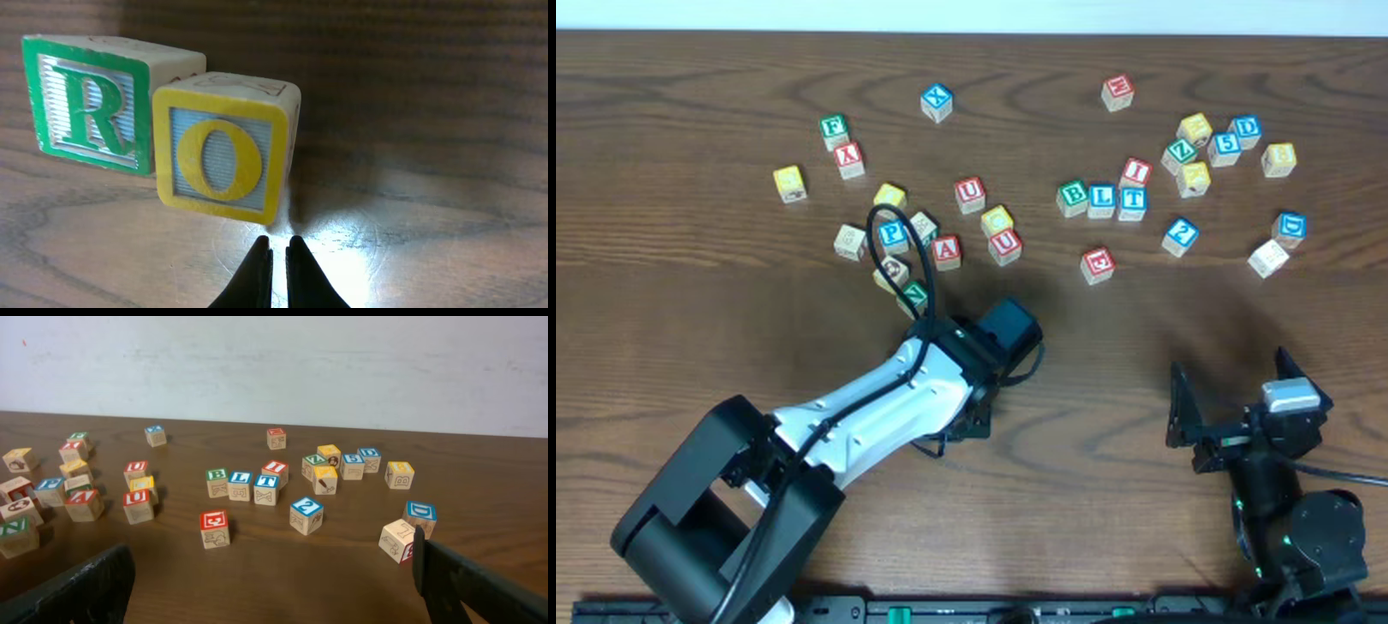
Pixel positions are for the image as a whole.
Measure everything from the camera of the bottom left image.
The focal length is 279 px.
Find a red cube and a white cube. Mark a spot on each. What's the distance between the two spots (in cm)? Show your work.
Red cube: pixel (214, 528), depth ≈ 30.4 cm
White cube: pixel (398, 540), depth ≈ 28.7 cm
Difference across the image ≈ 19.4 cm
Depth difference = 30.4 - 28.7 = 1.7 cm
Distance = √(difference across the image² + depth difference²) = √(19.4² + 1.7²) = 19.5 cm
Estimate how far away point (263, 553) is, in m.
0.310
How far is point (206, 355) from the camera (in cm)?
57.5
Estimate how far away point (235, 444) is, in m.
0.543
